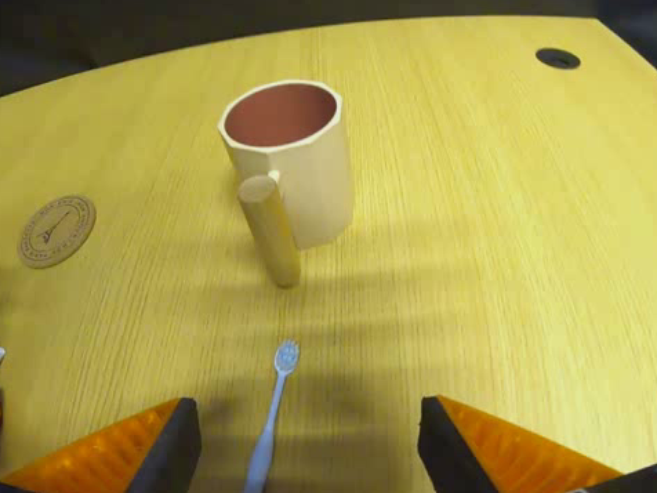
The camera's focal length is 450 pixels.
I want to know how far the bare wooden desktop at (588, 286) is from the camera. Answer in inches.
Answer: 10.2 inches
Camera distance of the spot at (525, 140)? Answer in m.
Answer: 0.355 metres
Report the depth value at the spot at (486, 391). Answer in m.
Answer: 0.230 metres
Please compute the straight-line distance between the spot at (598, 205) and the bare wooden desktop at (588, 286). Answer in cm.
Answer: 8.5 centimetres
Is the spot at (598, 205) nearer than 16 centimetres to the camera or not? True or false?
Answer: False
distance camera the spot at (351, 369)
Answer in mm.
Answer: 253 millimetres
